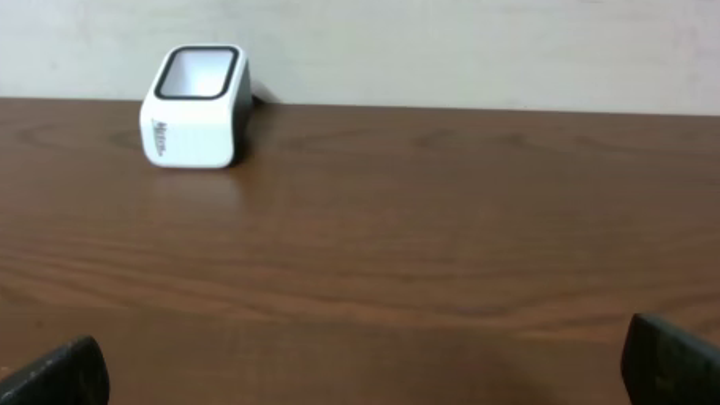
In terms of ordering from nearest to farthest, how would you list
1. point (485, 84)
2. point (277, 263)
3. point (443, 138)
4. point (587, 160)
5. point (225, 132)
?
point (277, 263)
point (225, 132)
point (587, 160)
point (443, 138)
point (485, 84)

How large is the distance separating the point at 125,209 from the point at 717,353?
17.17 inches

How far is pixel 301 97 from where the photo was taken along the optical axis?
0.612m

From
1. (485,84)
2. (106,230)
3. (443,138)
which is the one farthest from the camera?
(485,84)

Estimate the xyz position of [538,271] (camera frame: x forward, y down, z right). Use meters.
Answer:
(0.363, 0.048, 0.125)

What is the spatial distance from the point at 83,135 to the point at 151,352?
0.342 metres

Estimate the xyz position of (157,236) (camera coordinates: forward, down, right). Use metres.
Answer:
(0.401, 0.026, -0.159)

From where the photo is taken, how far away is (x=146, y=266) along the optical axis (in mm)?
372

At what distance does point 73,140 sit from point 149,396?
368 mm

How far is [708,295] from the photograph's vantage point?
34.2 centimetres

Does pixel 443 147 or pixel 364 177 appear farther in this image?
pixel 443 147

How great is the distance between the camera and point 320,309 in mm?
335

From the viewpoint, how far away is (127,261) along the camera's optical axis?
375mm

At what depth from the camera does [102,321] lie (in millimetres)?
326

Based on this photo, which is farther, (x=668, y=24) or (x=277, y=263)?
(x=668, y=24)

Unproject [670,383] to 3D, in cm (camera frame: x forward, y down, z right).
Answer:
(8.2, 2.8, 4.9)

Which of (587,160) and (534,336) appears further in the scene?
(587,160)

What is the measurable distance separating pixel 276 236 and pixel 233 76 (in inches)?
6.93

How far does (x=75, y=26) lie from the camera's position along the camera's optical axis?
58.9 centimetres

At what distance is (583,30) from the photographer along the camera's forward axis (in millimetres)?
541

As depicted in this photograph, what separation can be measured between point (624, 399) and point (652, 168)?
28.0cm

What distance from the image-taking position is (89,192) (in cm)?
45.5

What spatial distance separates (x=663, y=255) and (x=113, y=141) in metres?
0.520
